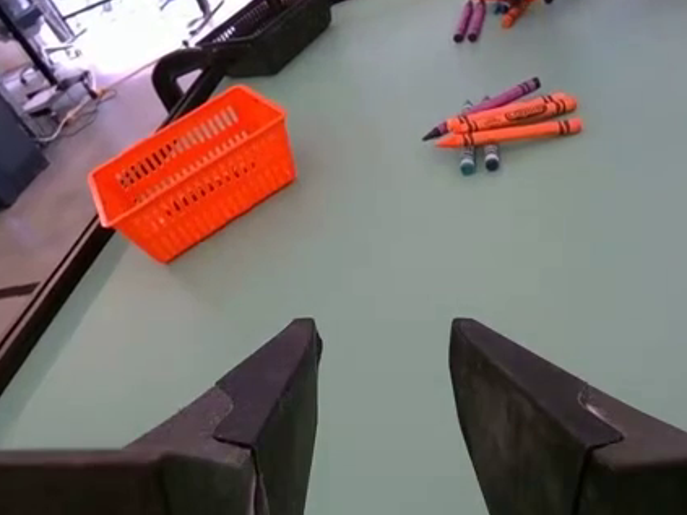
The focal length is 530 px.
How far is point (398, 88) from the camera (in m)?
0.48
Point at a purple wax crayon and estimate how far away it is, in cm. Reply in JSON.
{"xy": [479, 5], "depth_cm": 52.1}
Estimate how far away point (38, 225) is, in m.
2.33
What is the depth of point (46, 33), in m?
3.20
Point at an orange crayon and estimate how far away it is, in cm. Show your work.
Location: (544, 108)
Opposite edges: (448, 130), (576, 100)
Apparent size = sqrt((576 - 448)^2 + (130 - 100)^2) = 131 px
True size ≈ 8.9 cm
Distance from the camera = focal length * true size / apparent size = 530 * 8.9 / 131 = 36.0 cm
